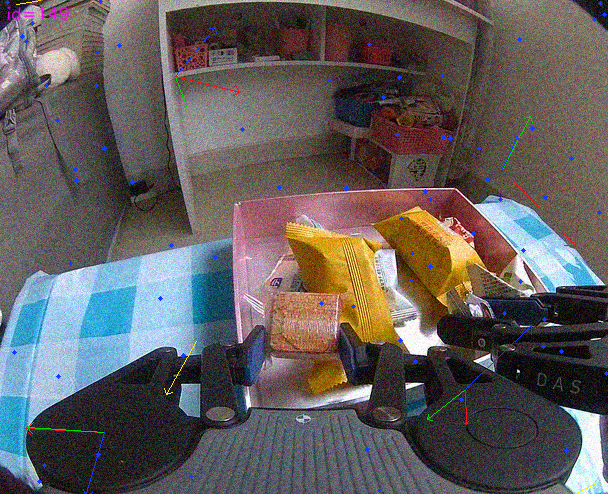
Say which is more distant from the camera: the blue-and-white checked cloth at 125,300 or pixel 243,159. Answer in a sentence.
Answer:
Of the blue-and-white checked cloth at 125,300 and pixel 243,159, the camera is farther from pixel 243,159.
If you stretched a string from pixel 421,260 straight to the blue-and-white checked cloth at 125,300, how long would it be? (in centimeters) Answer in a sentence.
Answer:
Pixel 421,260 and the blue-and-white checked cloth at 125,300 sit about 26.4 centimetres from each other.
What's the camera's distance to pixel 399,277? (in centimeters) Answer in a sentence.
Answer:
Relative to the camera, pixel 399,277 sits at a depth of 24.7 centimetres.
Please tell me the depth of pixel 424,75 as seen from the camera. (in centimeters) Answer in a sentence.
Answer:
Along the camera's viewing axis, pixel 424,75 is 90.1 centimetres out.
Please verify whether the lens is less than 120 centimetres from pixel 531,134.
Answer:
Yes.
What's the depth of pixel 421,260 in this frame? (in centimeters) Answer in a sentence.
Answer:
Relative to the camera, pixel 421,260 sits at a depth of 22.8 centimetres.
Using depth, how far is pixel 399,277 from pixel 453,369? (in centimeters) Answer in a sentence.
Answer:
As the crow flies, pixel 399,277 to pixel 453,369 is 17.2 centimetres.
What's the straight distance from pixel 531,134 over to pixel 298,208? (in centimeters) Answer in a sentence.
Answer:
The real-world distance between pixel 531,134 and pixel 298,208 is approximately 94.5 centimetres.
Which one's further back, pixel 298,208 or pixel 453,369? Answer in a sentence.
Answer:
In terms of distance to the camera, between pixel 298,208 and pixel 453,369 the larger belongs to pixel 298,208.
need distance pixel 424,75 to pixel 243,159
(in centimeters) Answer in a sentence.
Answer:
Between pixel 424,75 and pixel 243,159, the distance is 83.7 centimetres.
